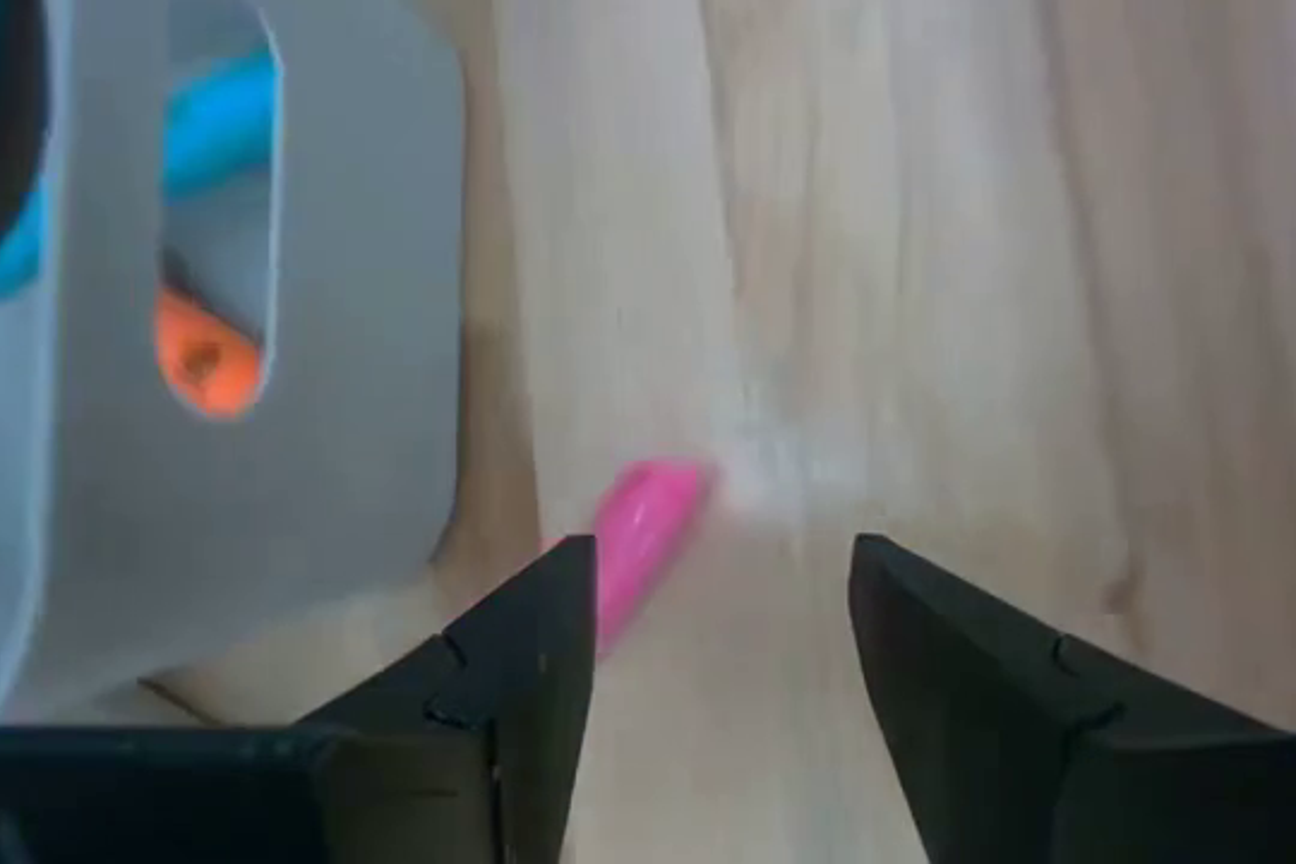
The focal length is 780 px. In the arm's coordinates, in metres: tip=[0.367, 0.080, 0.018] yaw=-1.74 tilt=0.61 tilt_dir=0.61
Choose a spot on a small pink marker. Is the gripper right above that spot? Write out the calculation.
Small pink marker: pixel (651, 541)
Spot straight below the gripper: (788, 560)
Offset right in the picture ≈ -0.025 m
Offset up in the picture ≈ 0.003 m
Picture right, in the arm's axes = (cos(yaw), sin(yaw)) = (cos(-1.74), sin(-1.74)) = (-0.168, -0.986)
Picture up, in the arm's axes = (-sin(yaw), cos(yaw)) = (0.986, -0.168)
Move = offset right × picture right + offset up × picture up = -0.025 × (-0.168, -0.986) + 0.003 × (0.986, -0.168) = (0.007, 0.024) m
Goal = tip + move = (0.367, 0.080) + (0.007, 0.024) = (0.374, 0.104) m
Distance to move = √(0.007² + 0.024²) = 0.025 m
Lined up (within 0.02 m)? 0.025 ≥ 0.02, so no
